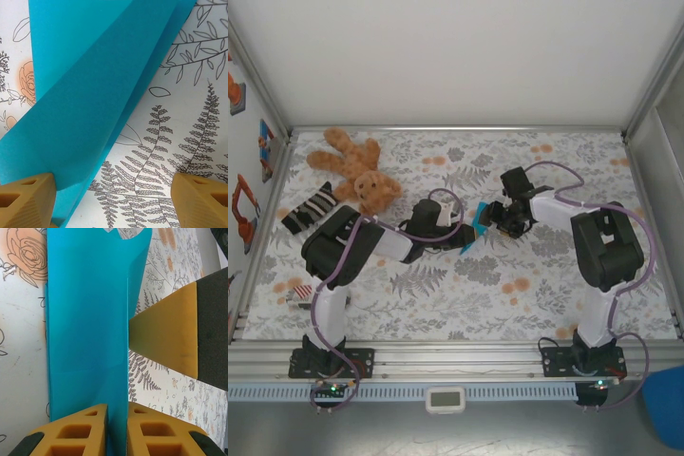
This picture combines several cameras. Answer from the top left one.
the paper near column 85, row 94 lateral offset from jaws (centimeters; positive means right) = -1.3
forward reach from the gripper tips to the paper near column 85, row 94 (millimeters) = 6
